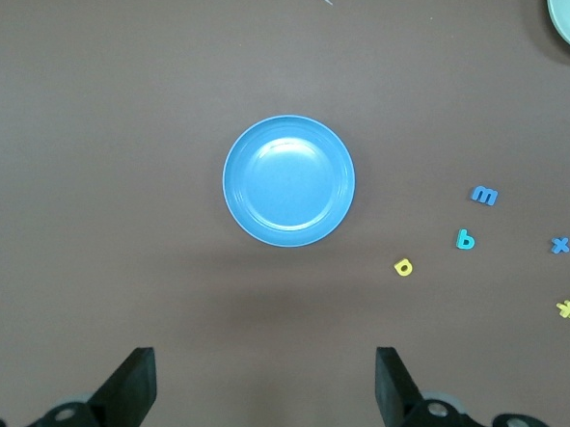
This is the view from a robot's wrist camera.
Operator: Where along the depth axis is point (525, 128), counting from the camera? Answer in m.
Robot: approx. 0.564 m
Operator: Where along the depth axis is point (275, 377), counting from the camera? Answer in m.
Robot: approx. 0.629 m
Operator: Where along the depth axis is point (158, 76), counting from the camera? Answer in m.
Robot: approx. 0.565 m
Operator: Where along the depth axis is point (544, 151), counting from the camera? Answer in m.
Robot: approx. 0.569 m
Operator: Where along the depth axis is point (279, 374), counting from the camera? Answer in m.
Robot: approx. 0.628 m
